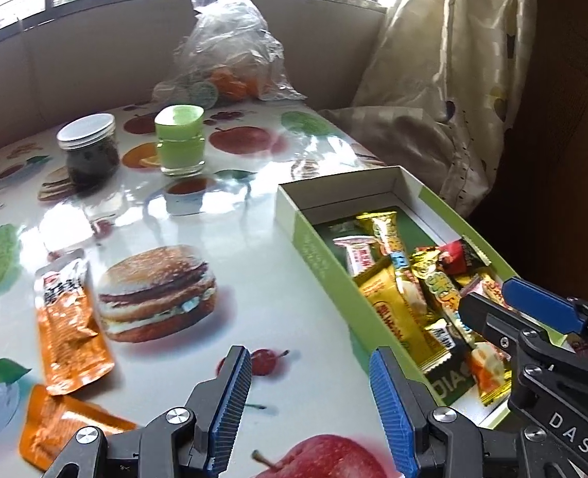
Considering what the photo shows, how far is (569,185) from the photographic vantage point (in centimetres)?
60.2

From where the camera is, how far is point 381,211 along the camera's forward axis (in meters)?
0.314

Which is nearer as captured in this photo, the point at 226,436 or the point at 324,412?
the point at 226,436

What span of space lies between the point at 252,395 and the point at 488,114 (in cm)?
67.2

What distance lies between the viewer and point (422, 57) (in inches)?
24.35

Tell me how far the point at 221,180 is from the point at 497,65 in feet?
1.950

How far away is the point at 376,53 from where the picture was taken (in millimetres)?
635

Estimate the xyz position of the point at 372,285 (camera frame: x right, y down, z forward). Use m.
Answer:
(0.051, 0.030, 0.200)

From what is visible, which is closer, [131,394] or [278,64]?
[131,394]

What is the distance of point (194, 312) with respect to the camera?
0.207 metres

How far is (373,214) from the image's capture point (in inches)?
11.26

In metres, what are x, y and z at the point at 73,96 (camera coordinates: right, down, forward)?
(-0.394, -0.269, 0.424)

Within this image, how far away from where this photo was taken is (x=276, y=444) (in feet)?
0.498

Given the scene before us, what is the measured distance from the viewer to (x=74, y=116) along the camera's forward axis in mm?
444

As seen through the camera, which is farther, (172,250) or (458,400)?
(172,250)

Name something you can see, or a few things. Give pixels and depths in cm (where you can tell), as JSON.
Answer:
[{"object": "dark jar", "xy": [86, 150], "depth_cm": 27.9}, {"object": "green jar", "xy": [180, 139], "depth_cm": 29.6}, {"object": "curtain", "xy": [438, 83], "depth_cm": 57.8}, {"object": "green-and-white box", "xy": [310, 242], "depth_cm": 23.5}, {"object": "clear plastic bag", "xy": [227, 57]}]

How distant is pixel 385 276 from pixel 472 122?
0.539 meters

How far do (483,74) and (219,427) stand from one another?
72.4cm
